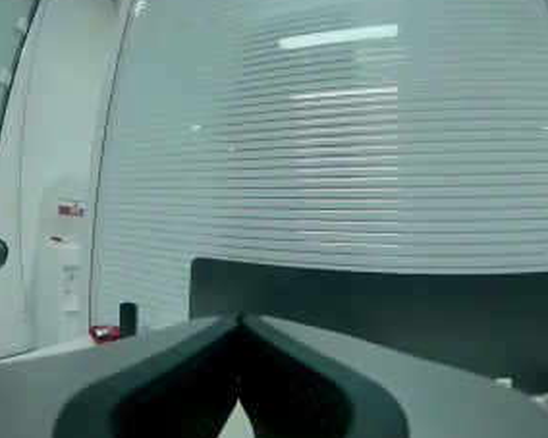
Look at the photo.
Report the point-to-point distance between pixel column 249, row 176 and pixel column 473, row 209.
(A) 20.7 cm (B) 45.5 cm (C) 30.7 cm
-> (B) 45.5 cm
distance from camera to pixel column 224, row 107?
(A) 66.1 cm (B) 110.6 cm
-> (A) 66.1 cm
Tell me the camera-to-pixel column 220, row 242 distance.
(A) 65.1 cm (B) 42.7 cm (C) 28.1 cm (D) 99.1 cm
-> (A) 65.1 cm
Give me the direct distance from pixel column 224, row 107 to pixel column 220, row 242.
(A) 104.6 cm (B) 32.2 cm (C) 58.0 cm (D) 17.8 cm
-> (B) 32.2 cm
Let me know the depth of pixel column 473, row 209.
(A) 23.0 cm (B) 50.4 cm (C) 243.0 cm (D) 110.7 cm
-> (B) 50.4 cm
